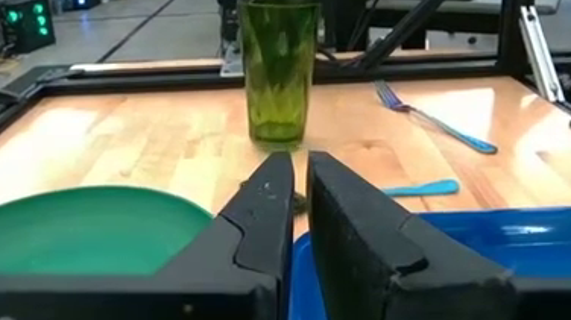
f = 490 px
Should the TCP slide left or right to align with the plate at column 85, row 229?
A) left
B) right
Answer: A)
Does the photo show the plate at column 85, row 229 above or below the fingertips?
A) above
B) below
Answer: B)
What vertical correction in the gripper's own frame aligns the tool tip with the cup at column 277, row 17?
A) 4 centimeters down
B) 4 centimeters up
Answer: A)
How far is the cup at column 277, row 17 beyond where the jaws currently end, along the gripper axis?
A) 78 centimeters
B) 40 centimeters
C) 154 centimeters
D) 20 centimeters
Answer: B)
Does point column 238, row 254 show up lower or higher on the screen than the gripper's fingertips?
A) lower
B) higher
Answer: A)
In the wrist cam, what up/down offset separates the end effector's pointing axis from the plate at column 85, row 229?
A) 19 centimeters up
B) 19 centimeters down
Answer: B)
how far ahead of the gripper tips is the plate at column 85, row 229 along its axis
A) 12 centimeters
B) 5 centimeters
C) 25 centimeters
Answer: C)
